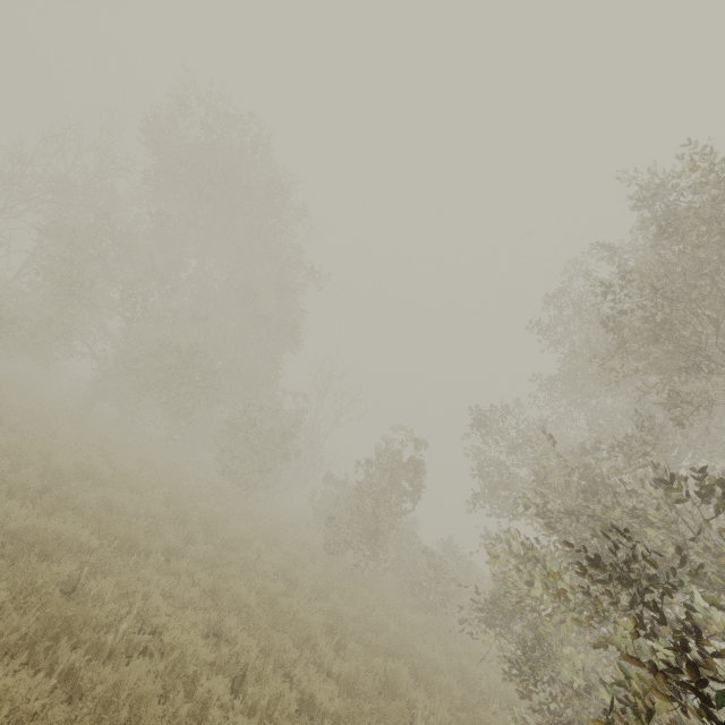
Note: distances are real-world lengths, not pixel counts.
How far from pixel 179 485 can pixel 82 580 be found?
28.0 ft

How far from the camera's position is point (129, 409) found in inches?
776

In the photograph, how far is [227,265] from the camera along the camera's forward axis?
2184 centimetres

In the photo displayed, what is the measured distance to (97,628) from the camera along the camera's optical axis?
4.73m

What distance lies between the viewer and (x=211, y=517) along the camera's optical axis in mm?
10938

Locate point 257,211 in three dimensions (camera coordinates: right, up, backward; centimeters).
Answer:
(-541, 781, -1872)

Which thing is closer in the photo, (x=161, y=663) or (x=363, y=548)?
(x=161, y=663)

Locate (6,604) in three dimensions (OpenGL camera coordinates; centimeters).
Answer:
(-408, -277, -416)

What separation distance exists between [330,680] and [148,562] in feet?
12.9

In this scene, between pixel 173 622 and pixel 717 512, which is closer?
pixel 717 512

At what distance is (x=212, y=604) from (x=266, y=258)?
63.5 ft

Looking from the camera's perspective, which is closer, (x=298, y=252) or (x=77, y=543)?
(x=77, y=543)

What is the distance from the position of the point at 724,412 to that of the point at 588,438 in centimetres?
380

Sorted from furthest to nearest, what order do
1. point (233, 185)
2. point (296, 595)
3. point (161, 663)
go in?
point (233, 185)
point (296, 595)
point (161, 663)

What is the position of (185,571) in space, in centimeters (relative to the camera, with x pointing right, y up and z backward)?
(-360, -424, -736)

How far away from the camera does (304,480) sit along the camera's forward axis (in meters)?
28.4

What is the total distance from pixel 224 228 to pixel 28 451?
1683 cm

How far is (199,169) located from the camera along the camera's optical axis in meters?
17.1

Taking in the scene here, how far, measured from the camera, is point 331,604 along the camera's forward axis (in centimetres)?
1014

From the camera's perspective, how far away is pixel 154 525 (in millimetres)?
8586

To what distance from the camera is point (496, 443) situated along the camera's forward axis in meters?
13.5

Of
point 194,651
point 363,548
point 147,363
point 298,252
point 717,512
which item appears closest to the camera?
point 717,512
